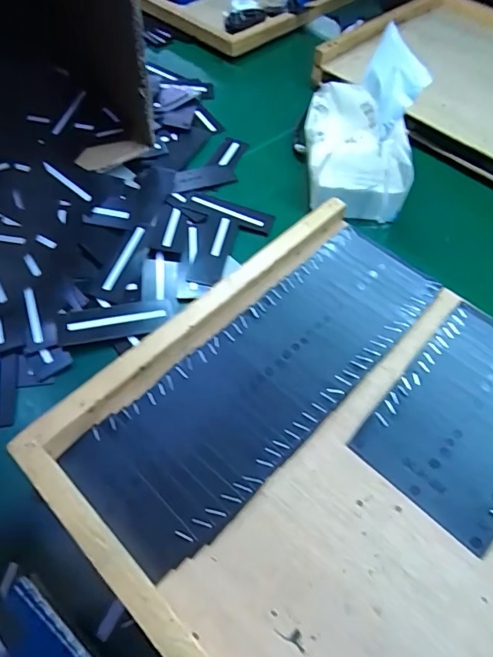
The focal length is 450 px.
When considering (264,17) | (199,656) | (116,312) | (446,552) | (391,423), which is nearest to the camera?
(199,656)

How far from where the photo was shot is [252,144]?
0.540m

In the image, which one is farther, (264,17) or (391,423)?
(264,17)

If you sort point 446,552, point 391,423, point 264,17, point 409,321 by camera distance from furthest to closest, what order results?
point 264,17
point 409,321
point 391,423
point 446,552

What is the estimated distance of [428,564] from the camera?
0.244 m

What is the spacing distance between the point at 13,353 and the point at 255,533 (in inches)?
9.00

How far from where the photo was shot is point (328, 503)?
259 millimetres

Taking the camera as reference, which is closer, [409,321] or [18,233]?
[409,321]

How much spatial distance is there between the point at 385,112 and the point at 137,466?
357mm

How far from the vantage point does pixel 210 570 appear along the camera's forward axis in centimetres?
23.7

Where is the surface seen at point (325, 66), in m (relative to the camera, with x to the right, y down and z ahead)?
(0.102, -0.338, 0.581)

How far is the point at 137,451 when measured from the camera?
0.262 m

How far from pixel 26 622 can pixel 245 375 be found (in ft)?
0.583

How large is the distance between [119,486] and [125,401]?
51mm

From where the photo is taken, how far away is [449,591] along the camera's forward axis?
237mm

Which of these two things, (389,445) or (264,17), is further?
(264,17)

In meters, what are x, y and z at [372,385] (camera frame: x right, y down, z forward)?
(0.084, 0.038, 0.302)

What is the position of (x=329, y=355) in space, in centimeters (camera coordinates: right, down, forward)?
(5.7, 1.8, 30.7)

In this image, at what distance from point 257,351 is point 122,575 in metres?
0.153

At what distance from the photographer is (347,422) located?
28.4 cm

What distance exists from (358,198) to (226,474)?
1.028ft

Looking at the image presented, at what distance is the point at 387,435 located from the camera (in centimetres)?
27.7

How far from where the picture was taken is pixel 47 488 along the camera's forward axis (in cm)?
24.0
